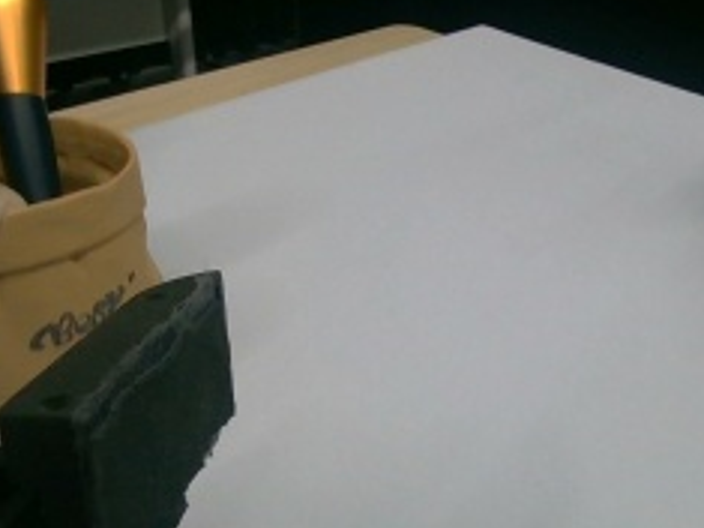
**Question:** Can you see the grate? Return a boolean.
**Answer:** False

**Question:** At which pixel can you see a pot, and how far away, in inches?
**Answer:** [16, 298], 8.4 in

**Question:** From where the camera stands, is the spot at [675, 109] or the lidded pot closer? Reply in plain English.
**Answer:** I can't see the lidded pot here.

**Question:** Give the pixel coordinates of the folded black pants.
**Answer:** I don't see the folded black pants anywhere in the frame.

